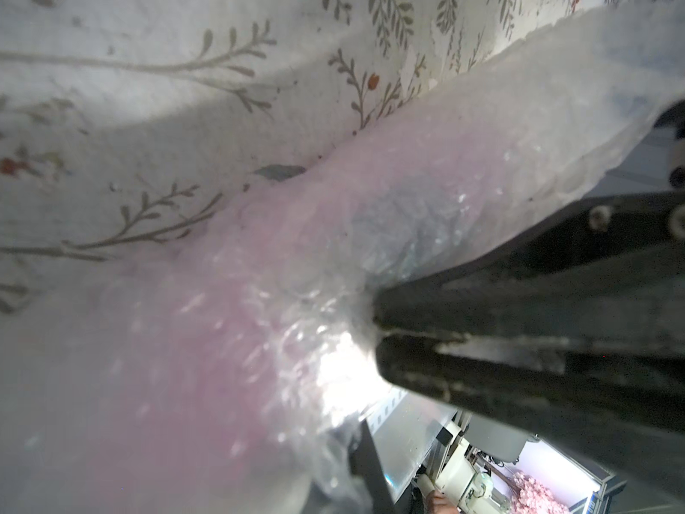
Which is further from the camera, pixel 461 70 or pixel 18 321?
pixel 461 70

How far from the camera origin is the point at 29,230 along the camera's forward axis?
0.065 m

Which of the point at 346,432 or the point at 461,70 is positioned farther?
the point at 461,70

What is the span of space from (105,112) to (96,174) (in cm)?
1.4

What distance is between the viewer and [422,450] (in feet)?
1.843

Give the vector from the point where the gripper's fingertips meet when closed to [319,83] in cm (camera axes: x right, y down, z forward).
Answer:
(-0.9, -10.6, 0.4)

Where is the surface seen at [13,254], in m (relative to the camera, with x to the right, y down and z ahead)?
(-0.073, -0.001, 0.065)

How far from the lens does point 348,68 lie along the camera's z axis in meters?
0.105

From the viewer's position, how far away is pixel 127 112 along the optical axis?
68 millimetres

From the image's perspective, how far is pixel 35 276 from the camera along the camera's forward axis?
69mm

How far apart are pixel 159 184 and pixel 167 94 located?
0.021 meters

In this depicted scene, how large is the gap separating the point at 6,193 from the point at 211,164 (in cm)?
4.2

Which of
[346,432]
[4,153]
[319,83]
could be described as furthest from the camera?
[319,83]

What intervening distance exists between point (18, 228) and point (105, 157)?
0.88 inches

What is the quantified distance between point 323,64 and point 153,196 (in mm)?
67

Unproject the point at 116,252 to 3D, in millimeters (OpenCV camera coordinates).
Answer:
(-61, -1, 78)

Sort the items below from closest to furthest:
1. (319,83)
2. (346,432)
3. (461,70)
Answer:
(346,432) → (319,83) → (461,70)

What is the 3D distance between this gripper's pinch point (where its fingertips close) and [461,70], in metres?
0.167

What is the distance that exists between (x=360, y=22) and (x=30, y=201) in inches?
4.15

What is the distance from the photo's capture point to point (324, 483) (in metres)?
0.064

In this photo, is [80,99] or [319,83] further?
[319,83]

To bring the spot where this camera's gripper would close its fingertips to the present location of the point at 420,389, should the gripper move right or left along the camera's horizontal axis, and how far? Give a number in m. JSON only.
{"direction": "right", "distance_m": 0.017}

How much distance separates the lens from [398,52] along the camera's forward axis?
0.118 metres

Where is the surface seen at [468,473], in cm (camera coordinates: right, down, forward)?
(34.8, 55.9, 79.1)

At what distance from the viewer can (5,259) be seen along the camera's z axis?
64 mm

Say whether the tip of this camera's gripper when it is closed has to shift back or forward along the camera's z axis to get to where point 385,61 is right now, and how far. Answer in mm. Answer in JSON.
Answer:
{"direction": "forward", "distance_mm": 20}

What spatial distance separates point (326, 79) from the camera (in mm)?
100
